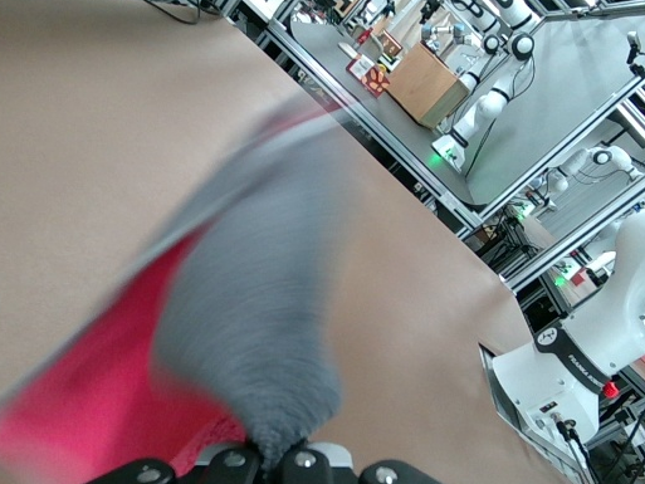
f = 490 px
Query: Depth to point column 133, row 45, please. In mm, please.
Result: approximately 758 mm
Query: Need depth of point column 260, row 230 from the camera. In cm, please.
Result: approximately 15.4 cm
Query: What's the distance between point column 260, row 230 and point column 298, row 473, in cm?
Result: approximately 7.2 cm
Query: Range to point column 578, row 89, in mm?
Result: approximately 2119 mm
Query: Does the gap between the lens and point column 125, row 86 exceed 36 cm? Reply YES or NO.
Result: YES
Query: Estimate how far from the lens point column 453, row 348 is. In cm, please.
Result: approximately 81.8 cm
